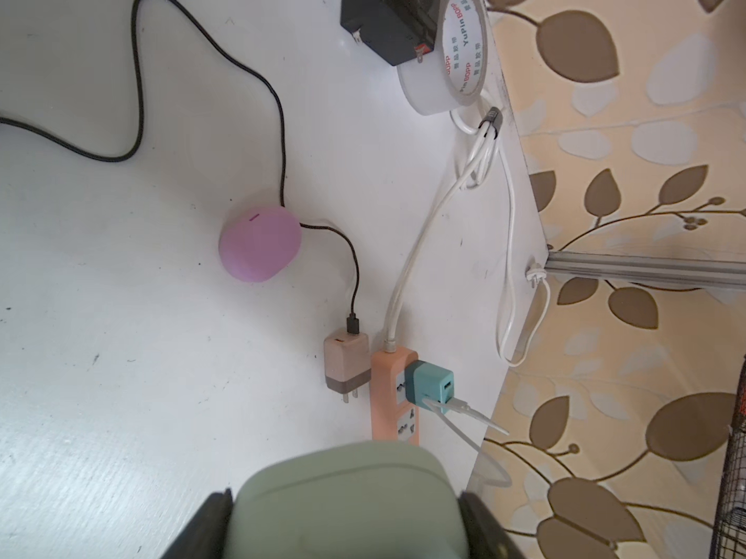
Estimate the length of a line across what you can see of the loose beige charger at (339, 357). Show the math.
True size ≈ 4.5 cm
Opposite edges: (323, 359), (370, 356)
Size in the image = sqrt((370 - 323)^2 + (359 - 356)^2) = 47 px
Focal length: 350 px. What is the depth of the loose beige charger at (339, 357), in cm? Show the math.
Depth = focal length * true size / size in the image = 350 * 4.5 / 47 = 33.5 cm
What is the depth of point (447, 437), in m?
0.54
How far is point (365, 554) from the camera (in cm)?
6.8
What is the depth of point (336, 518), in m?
0.07
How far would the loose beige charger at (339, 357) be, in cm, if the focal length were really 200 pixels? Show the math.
Depth = focal length * true size / size in the image = 200 * 4.5 / 47 = 19.1 cm
